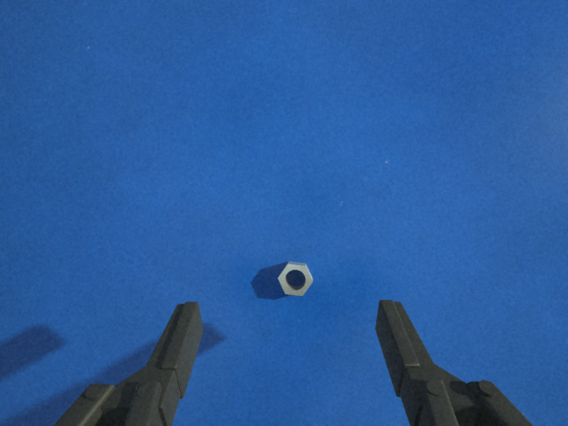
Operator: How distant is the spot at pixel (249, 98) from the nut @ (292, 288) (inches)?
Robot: 4.2 inches
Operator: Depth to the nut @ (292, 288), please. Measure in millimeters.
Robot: 180 millimeters
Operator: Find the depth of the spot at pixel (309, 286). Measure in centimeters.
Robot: 18.4 centimeters
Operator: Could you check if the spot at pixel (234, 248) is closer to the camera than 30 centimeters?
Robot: yep
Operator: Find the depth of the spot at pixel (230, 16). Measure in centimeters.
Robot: 18.4 centimeters
